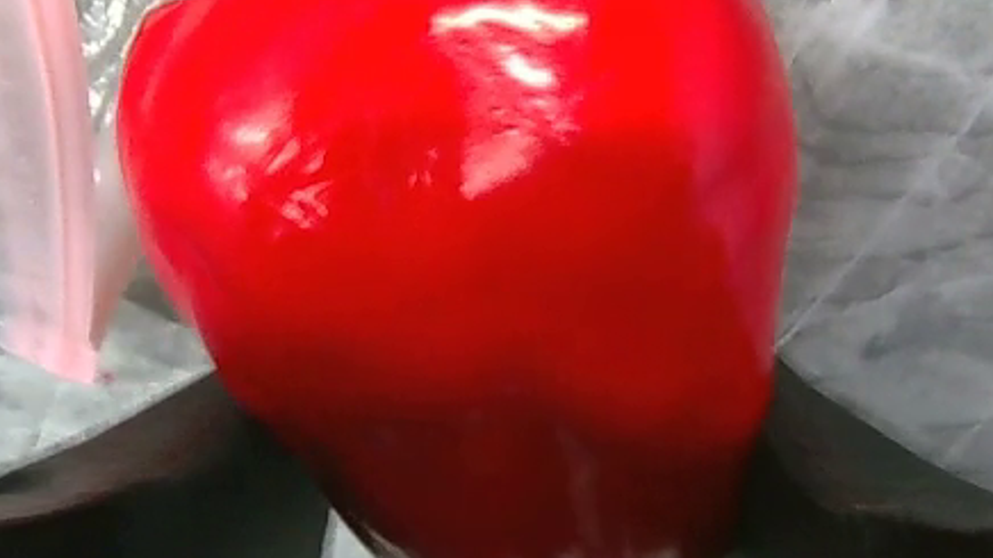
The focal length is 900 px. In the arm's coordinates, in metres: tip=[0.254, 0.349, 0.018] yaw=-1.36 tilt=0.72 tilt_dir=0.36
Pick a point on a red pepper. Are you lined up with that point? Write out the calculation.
Red pepper: at (481, 242)
Spot straight below the gripper: (523, 325)
Gap right in the picture ≈ 0.008 m, ignoring height (the point only appears left of the landing spot because of the viewpoint)
Gap up in the picture ≈ 0.027 m
Picture right, in the arm's axes = (cos(yaw), sin(yaw)) = (cos(-1.36), sin(-1.36)) = (0.209, -0.978)
Picture up, in the arm's axes = (-sin(yaw), cos(yaw)) = (0.978, 0.209)
Move = gap right * picture right + gap up * picture up = 0.008 * (0.209, -0.978) + 0.027 * (0.978, 0.209) = (0.028, -0.002) m
Target = tip + move = (0.254, 0.349) + (0.028, -0.002) = (0.282, 0.347) m
Distance to move = sqrt(0.028^2 + (-0.002)^2) = 0.028 m
Lined up (within 0.02 m)? 0.028 >= 0.02, so no
